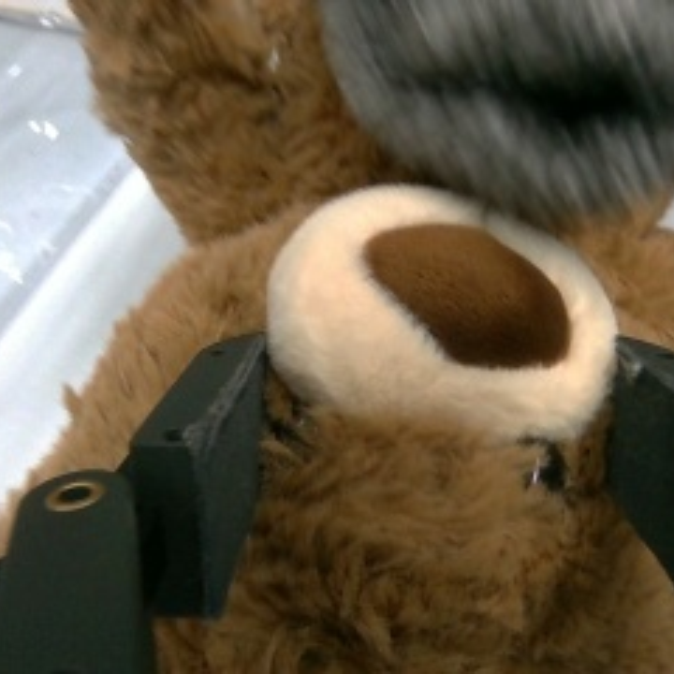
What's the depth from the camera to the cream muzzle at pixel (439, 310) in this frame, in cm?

The camera is 9.4cm from the cream muzzle at pixel (439, 310).

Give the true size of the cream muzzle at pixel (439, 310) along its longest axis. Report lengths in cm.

That's around 5.5cm.

